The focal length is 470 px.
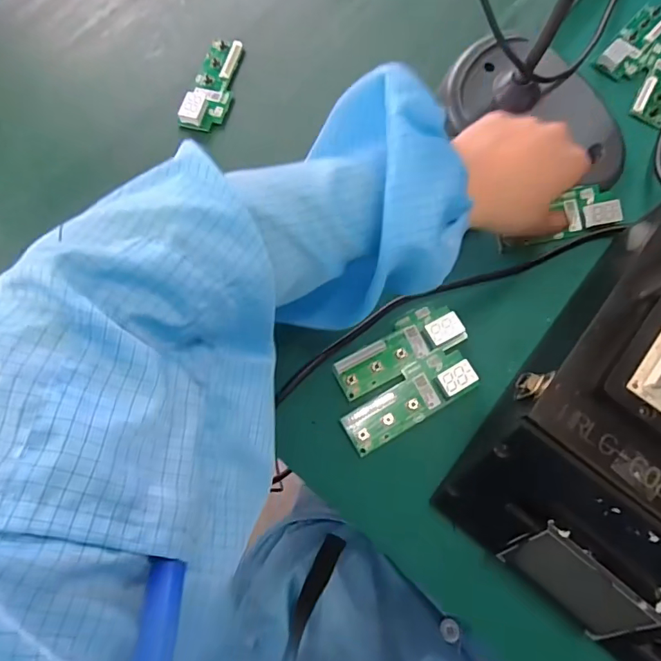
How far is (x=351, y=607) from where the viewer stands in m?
0.462

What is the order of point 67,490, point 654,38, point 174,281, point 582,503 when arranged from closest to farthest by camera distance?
point 67,490 < point 174,281 < point 582,503 < point 654,38

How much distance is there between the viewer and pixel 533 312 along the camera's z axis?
0.359 meters

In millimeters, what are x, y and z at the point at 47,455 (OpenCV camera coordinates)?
(-89, 39, 147)

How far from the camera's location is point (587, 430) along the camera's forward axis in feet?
0.814

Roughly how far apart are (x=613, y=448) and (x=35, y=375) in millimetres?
268

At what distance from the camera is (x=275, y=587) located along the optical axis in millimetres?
468

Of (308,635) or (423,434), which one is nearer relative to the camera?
(423,434)

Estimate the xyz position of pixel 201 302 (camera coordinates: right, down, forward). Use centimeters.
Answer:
(-5.5, -1.2, 20.0)

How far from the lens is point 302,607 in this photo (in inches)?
17.79

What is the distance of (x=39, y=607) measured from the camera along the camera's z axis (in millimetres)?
132

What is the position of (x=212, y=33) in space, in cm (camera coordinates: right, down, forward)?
(-11.3, -28.5, 44.6)

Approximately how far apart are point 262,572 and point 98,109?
19.10 inches

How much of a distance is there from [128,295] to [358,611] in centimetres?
41.6

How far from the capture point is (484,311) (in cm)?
35.8

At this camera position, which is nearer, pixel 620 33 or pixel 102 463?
pixel 102 463

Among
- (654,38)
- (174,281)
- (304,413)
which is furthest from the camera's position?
(654,38)

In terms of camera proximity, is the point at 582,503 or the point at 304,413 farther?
the point at 304,413

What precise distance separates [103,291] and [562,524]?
0.882ft

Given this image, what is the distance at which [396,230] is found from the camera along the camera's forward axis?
222mm

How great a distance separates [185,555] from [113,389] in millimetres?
64

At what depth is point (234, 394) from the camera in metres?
0.241

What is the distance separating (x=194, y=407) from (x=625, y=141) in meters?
0.423
